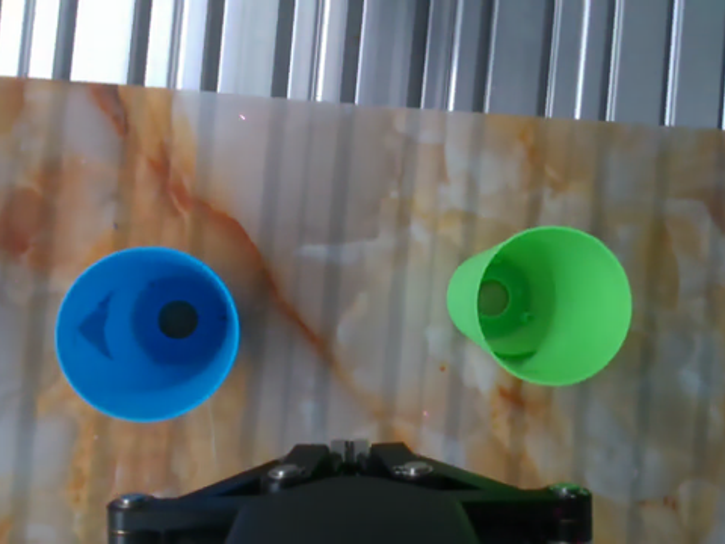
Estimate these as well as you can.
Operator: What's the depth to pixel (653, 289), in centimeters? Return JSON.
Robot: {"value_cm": 42.3}
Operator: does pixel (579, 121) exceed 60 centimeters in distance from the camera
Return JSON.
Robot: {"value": false}
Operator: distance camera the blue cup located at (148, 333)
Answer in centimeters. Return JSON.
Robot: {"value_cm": 38.1}
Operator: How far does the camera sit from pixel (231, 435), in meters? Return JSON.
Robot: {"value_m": 0.389}
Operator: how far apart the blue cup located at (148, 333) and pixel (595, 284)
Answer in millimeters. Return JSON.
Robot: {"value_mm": 240}
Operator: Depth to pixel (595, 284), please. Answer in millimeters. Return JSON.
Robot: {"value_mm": 343}
